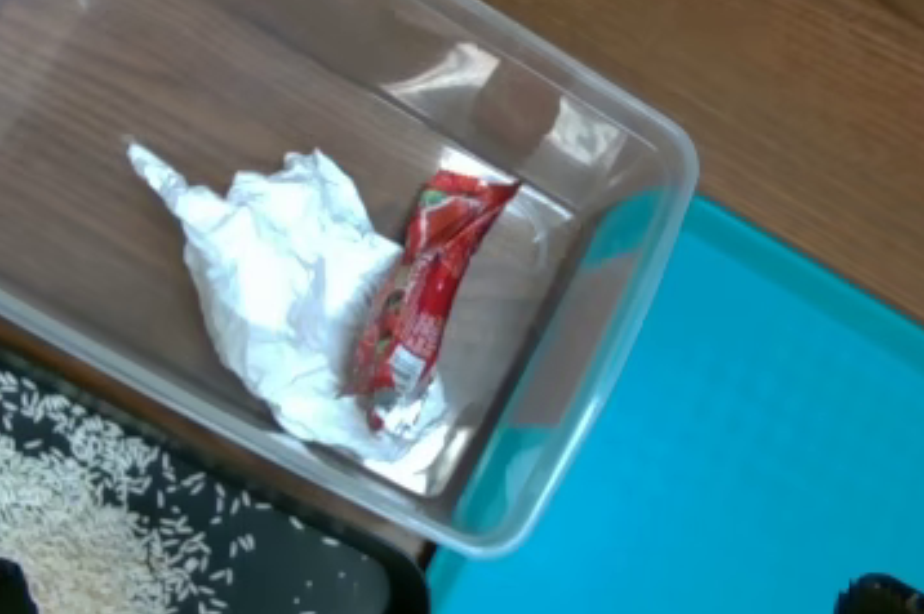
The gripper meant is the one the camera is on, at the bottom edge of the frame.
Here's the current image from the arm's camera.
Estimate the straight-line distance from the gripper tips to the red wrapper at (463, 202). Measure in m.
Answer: 0.308
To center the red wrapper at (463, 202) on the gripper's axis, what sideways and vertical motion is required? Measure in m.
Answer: right by 0.010; down by 0.054
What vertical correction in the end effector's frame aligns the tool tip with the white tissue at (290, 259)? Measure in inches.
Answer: down by 2.4
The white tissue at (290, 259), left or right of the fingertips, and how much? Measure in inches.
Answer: left by 2.4
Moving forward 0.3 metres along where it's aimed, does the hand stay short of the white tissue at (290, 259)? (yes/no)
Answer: No
